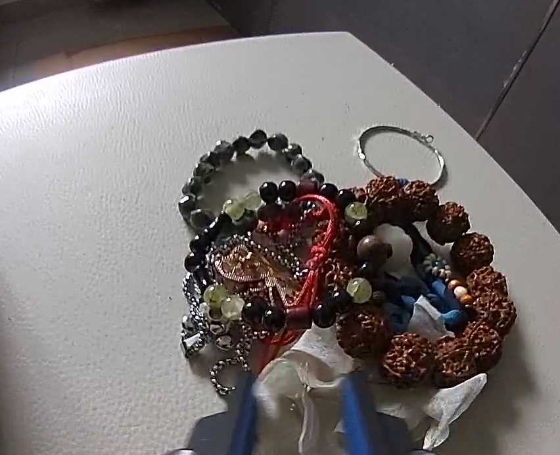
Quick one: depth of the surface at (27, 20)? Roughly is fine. ~119 centimetres
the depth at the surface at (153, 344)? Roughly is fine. ~13 centimetres
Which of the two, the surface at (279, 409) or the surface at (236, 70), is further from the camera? The surface at (236, 70)
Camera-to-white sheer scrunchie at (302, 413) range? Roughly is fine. ~11 centimetres
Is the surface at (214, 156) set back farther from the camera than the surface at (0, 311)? Yes
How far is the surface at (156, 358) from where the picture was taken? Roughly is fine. ~12 centimetres
